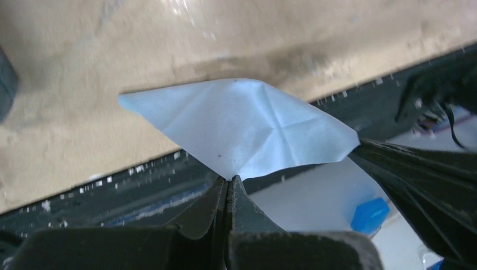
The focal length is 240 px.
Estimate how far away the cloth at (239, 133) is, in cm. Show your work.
Real span ≈ 6.9 cm
Opposite edges: (232, 79), (246, 178)
Apparent span = √((246 - 232)² + (178 - 79)²) = 100 px
Depth = focal length × real span / apparent span = 240 × 6.9 / 100 = 16.6 cm
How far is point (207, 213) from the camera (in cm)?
8.4
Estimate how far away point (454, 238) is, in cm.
12.5
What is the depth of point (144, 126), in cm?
18.2
